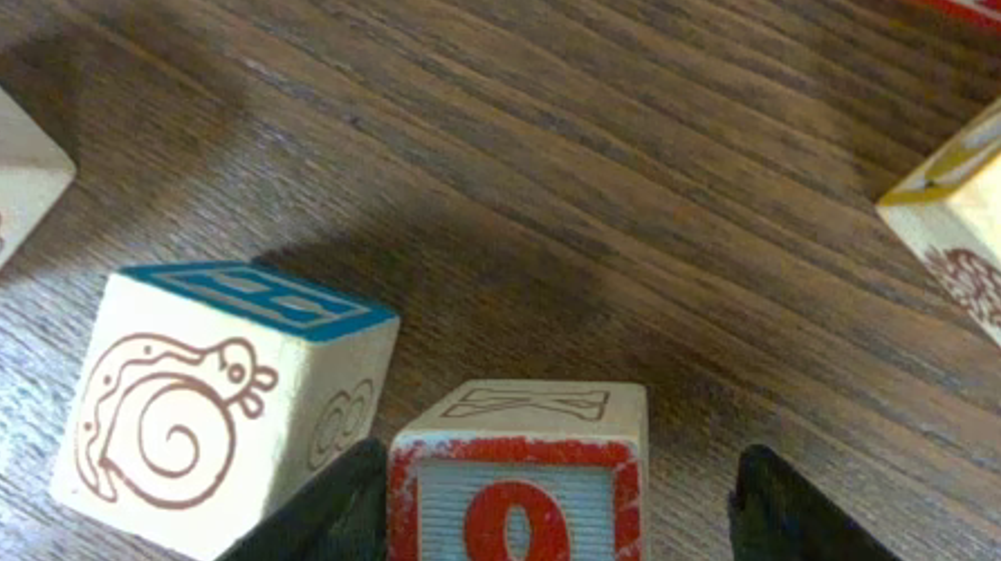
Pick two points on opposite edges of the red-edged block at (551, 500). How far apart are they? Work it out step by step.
Actual span ≈ 2.8 cm
Edges: (391, 500), (643, 500)
Span in pixels = 643 - 391 = 252 px
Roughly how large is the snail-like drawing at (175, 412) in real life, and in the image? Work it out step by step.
Actual span ≈ 2.0 cm
Edges: (164, 508), (184, 343)
Span in pixels = √((184 - 164)² + (508 - 343)²) = 166 px
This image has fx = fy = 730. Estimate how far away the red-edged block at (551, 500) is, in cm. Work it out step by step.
Depth = focal length × actual span / span in pixels = 730 × 2.8 / 252 = 8.1 cm
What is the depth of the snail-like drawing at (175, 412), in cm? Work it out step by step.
Depth = focal length × actual span / span in pixels = 730 × 2.0 / 166 = 8.8 cm
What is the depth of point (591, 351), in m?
0.112
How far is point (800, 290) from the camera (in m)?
0.108
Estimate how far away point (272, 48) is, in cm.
12.0
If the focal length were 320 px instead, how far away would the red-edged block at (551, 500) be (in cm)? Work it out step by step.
Depth = focal length × actual span / span in pixels = 320 × 2.8 / 252 = 3.6 cm
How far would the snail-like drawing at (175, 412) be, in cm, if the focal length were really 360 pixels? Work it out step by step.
Depth = focal length × actual span / span in pixels = 360 × 2.0 / 166 = 4.3 cm
